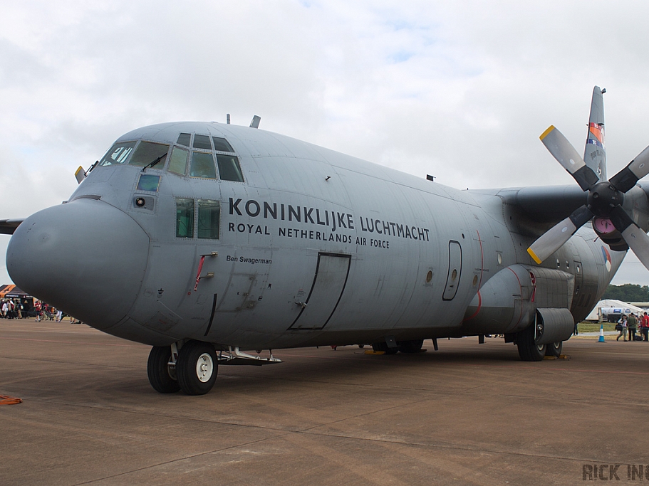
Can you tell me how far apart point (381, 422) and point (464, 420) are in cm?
103

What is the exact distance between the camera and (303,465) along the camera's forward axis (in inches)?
203

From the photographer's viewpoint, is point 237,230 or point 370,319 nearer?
point 237,230

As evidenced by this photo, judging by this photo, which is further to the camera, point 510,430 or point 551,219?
point 551,219

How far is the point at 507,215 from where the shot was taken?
16214mm

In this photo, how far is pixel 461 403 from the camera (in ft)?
27.9

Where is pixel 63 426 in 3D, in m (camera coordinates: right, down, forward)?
(-2.95, 2.08, 6.72)

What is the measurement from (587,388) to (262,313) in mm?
5799

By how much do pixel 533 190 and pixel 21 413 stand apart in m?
13.1

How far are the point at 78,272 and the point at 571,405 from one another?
6876 millimetres

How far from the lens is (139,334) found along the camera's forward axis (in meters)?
8.05

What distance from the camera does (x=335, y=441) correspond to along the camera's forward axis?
240 inches

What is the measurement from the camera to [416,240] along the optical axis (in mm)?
11747

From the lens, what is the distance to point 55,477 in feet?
15.5

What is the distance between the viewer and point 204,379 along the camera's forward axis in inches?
345

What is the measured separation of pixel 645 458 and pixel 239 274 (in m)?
5.37

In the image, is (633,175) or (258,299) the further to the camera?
(633,175)

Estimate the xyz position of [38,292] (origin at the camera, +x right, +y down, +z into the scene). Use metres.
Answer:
(-3.48, 0.61, 7.25)

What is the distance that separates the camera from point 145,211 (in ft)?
25.8

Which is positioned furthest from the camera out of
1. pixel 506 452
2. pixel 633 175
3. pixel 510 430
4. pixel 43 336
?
pixel 43 336

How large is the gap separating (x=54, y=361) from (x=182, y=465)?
34.0ft

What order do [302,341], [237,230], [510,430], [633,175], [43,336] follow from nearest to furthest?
[510,430] → [237,230] → [302,341] → [633,175] → [43,336]

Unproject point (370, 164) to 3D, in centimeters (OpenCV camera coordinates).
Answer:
(99, -167, 1256)
